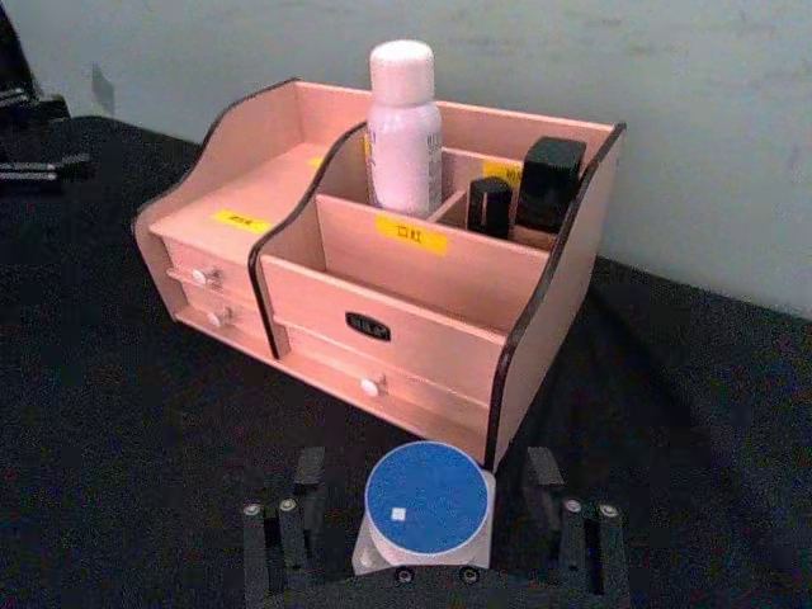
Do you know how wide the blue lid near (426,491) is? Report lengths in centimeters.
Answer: about 4.9 centimeters
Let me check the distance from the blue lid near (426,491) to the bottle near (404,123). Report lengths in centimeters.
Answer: about 19.4 centimeters
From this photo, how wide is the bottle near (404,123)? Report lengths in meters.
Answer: about 0.042 meters
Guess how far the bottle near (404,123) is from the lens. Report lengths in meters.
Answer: about 0.280 meters
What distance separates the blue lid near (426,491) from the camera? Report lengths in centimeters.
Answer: about 20.3 centimeters
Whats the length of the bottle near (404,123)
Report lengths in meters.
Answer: about 0.096 meters
